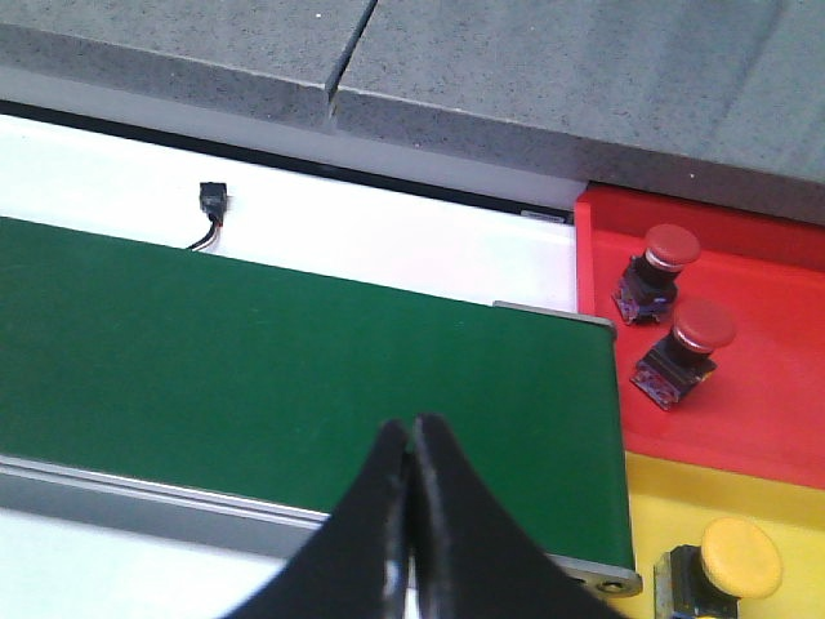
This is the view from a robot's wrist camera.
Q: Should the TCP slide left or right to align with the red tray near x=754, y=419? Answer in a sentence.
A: Relative to the gripper, the red tray near x=754, y=419 is on the right.
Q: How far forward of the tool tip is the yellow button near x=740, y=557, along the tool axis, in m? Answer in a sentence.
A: Ignoring sideways offset, the yellow button near x=740, y=557 is ahead of the fingertips along the gripper's pointing direction by 0.140 meters.
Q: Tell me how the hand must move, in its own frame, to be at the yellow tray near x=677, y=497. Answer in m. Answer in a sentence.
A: Using the gripper's own axes, the move from the fingertips to the yellow tray near x=677, y=497 is 0.159 meters to the right, 0.182 meters down and 0.226 meters forward.
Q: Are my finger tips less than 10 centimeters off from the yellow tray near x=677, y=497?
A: no
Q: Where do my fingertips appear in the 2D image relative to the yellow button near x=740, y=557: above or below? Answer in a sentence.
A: The fingertips appear above the yellow button near x=740, y=557 in the 2D image.
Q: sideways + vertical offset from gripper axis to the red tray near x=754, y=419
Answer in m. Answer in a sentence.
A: The sideways and vertical offset from the gripper's axis to the red tray near x=754, y=419 is 0.231 meters to the right and 0.162 meters down.
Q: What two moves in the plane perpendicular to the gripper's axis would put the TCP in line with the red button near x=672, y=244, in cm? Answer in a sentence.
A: The sideways and vertical offset from the gripper's axis to the red button near x=672, y=244 is 17.5 centimeters to the right and 5.0 centimeters down.
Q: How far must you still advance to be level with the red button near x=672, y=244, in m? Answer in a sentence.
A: The remaining forward travel before the fingers are even with the red button near x=672, y=244 is 0.323 meters.
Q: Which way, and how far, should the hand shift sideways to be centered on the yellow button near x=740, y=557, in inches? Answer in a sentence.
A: Laterally, the yellow button near x=740, y=557 lies away from the gripper tips by 5.9 inches to the right.
